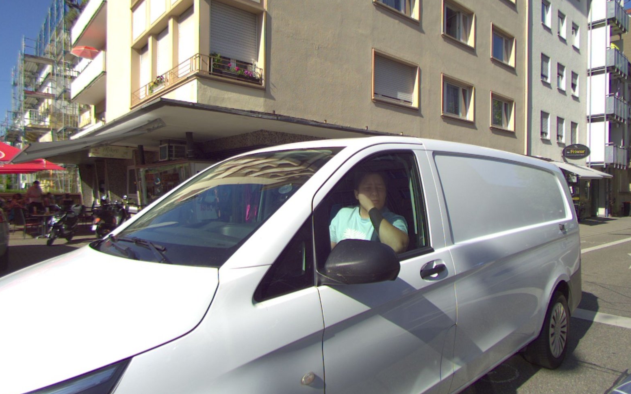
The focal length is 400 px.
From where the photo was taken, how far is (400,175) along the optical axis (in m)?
2.58

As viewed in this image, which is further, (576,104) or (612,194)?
(612,194)

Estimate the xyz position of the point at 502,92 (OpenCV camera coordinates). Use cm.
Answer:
(782, -423, 1711)

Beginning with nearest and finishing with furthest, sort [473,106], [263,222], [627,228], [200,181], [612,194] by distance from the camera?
1. [200,181]
2. [263,222]
3. [473,106]
4. [627,228]
5. [612,194]

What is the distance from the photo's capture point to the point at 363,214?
2.51 metres

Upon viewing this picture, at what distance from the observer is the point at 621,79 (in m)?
25.3

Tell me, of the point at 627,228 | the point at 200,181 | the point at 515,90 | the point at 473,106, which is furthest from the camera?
the point at 627,228

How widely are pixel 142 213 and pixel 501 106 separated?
736 inches

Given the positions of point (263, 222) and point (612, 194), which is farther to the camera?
point (612, 194)

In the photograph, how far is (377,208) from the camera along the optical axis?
2364 millimetres

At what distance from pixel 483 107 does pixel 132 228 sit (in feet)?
53.0

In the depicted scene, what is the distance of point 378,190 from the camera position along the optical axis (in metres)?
2.46

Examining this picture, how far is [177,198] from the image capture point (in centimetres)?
246

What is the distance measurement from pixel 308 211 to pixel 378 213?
77 cm

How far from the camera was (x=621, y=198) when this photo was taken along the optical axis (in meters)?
29.7

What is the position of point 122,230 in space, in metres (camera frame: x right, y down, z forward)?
(-1.18, 0.20, 2.44)

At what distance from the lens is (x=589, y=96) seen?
25.0 m

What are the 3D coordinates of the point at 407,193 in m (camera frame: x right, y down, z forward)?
(0.57, -0.02, 2.55)

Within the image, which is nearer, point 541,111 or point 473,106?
point 473,106

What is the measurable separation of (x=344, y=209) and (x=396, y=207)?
344 millimetres

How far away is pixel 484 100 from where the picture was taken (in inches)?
637

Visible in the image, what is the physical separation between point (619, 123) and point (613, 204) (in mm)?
5892

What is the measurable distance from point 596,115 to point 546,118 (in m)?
7.11
